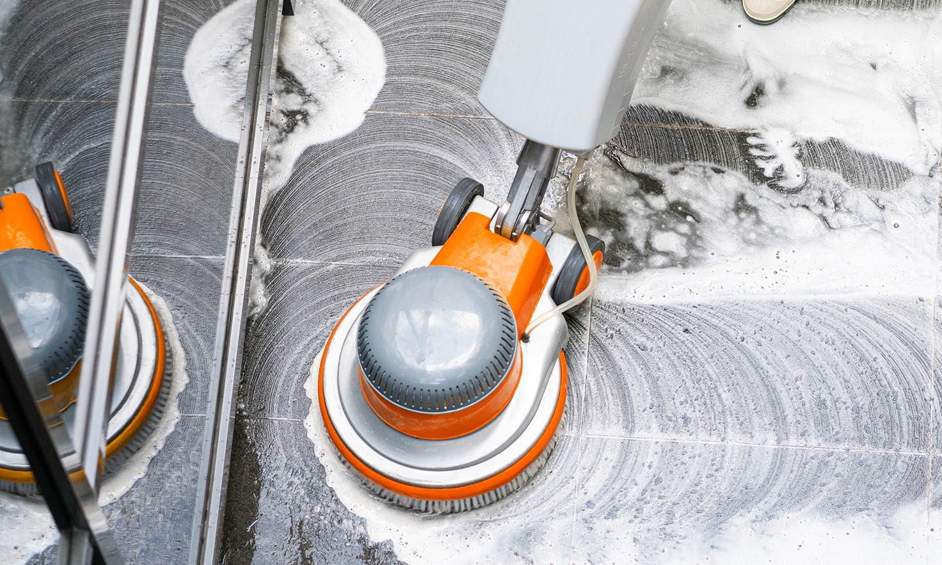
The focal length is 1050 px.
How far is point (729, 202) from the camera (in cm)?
211.3
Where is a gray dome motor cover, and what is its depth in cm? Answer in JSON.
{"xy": [436, 339], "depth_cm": 158.7}
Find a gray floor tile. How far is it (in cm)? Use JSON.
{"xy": [764, 373], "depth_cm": 198.2}
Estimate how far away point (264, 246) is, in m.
2.085
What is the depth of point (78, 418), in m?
1.387
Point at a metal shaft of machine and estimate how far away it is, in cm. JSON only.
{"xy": [526, 190], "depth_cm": 178.5}
